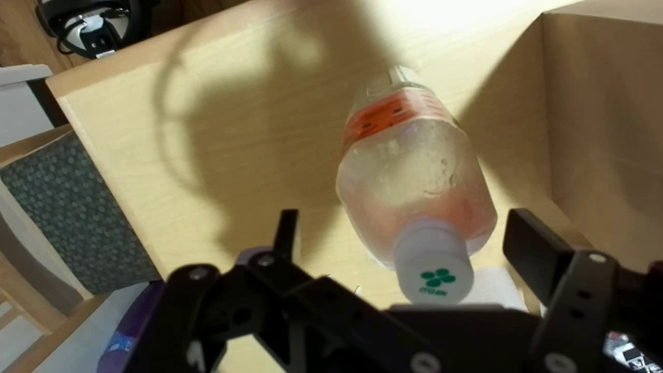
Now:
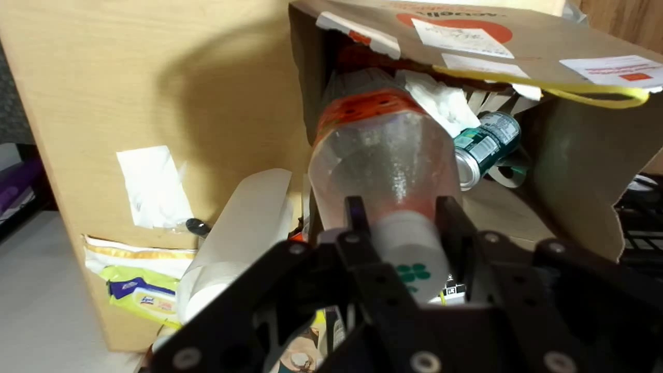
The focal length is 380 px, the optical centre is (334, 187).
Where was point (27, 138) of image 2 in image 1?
[155, 275]
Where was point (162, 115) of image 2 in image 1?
[319, 240]
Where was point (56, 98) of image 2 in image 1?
[192, 254]
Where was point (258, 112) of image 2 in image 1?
hidden
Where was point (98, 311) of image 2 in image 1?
out of view
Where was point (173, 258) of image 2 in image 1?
out of view
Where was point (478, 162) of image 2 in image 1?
out of view
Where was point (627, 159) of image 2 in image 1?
out of view
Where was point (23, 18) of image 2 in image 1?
[139, 176]
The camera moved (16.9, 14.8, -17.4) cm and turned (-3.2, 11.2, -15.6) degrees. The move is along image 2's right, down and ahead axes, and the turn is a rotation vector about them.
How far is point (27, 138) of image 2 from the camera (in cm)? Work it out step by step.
In image 1: (155, 275)
Lens distortion: small
Corrected for the turn = (155, 275) rotated by (3.2, -11.2, 15.6) degrees = (39, 195)
Disparity in y = 195 - 138 = 57 px
Pixels from centre = 195 - 187 = 8 px
Depth = (focal length * move down - pixels from centre * move ahead) / disparity = (380 * 14.8 - 8 * (-17.4)) / 57 = (5624 - (-139.2)) / 57 = 5763.2 / 57 = 101.1 cm
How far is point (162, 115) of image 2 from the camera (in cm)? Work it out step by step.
In image 1: (319, 240)
Lens distortion: small
Corrected for the turn = (319, 240) rotated by (3.2, -11.2, 15.6) degrees = (233, 204)
Disparity in y = 204 - 115 = 89 px
Pixels from centre = 204 - 187 = 17 px
Depth = (focal length * move down - pixels from centre * move ahead) / disparity = (380 * 14.8 - 17 * (-17.4)) / 89 = (5624 - (-295.8)) / 89 = 5919.8 / 89 = 66.5 cm
